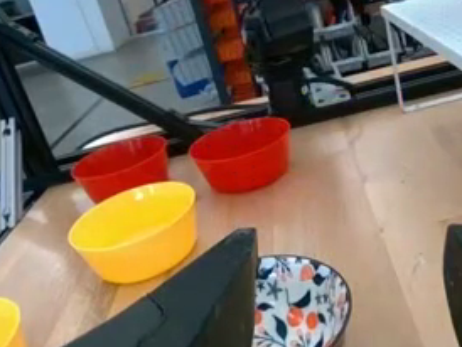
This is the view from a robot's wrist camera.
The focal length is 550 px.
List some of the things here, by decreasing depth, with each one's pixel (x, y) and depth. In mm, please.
- red bowl: [108, 170]; 683 mm
- red bowl: [248, 155]; 580 mm
- yellow bowl: [140, 233]; 550 mm

